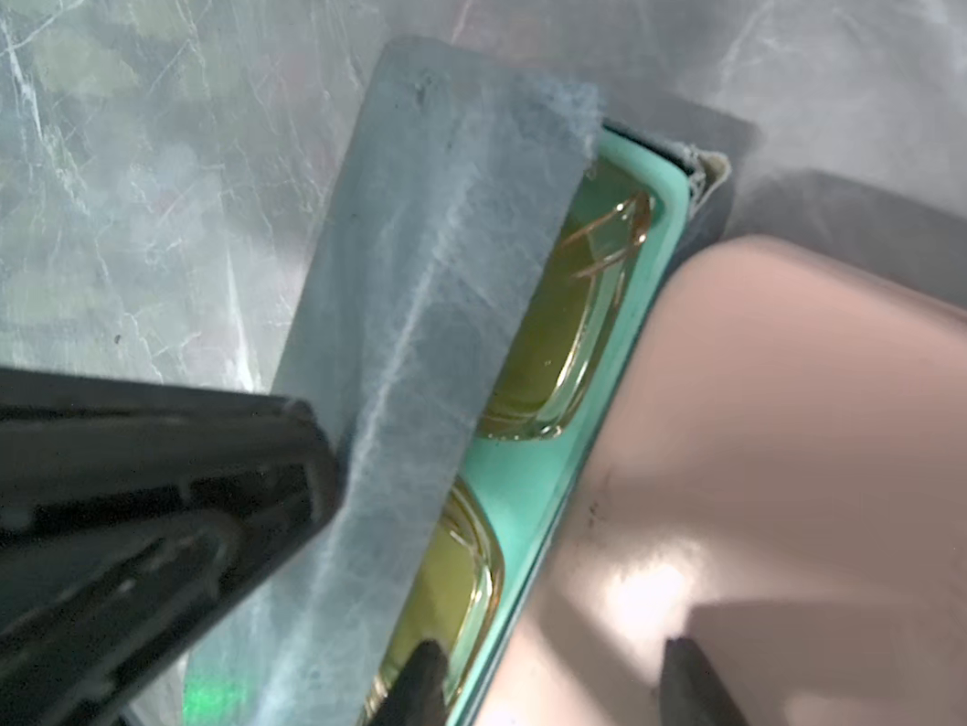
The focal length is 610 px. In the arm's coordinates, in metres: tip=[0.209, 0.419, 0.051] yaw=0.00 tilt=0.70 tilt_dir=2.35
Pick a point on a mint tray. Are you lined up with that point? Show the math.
Mint tray: pixel (595, 401)
Spot straight below the gripper: (569, 642)
Offset right in the image ~ 0.003 m
Offset up in the image ~ 0.038 m
Image right, in the arm's axes = (cos(yaw), sin(yaw)) = (cos(0.00), sin(0.00)) = (1.000, 0.000)
Image up, in the arm's axes = (-sin(yaw), cos(yaw)) = (0.000, 1.000)
Move = offset right * image right + offset up * image up = 0.003 * (1.000, 0.000) + 0.038 * (0.000, 1.000) = (0.003, 0.038) m
Target = tip + move = (0.209, 0.419) + (0.003, 0.038) = (0.212, 0.457) m
Distance to move = sqrt(0.003**2 + 0.038**2) = 0.038 m
Lined up (within 0.02 m)? 0.038 >= 0.02, so no
